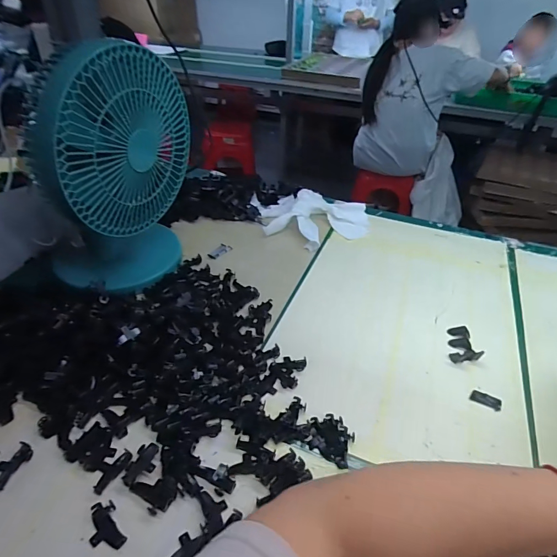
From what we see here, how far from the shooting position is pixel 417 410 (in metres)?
0.443

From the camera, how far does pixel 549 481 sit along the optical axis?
24.6 cm

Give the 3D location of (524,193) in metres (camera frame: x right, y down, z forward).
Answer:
(1.249, -0.432, 1.918)

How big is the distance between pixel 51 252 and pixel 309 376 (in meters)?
0.456

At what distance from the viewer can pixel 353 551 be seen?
22.3 centimetres

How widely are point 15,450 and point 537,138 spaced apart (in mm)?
2687

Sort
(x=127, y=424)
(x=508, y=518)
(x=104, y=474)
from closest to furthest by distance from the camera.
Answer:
(x=508, y=518)
(x=104, y=474)
(x=127, y=424)

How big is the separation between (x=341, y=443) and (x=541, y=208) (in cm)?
205.3

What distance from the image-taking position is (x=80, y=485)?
359 mm

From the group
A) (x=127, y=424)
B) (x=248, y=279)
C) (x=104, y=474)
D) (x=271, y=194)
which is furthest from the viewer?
(x=271, y=194)

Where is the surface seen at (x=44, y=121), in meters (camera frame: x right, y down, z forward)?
(-0.241, -0.162, 0.389)

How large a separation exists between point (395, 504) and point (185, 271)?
1.556ft

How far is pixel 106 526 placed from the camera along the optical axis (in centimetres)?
33.4

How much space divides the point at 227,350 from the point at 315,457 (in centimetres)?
16.8

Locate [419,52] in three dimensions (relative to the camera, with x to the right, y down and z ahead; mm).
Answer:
(636, -1017, 1700)

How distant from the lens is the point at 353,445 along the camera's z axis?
1.314 feet

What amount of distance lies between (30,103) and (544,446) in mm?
667

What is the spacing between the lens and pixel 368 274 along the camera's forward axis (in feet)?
2.154

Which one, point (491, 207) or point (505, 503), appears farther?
point (491, 207)

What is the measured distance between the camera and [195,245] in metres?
0.684

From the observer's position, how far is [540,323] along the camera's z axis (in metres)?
0.578

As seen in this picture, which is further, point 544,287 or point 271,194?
point 271,194

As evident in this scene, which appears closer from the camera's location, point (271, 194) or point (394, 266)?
point (394, 266)
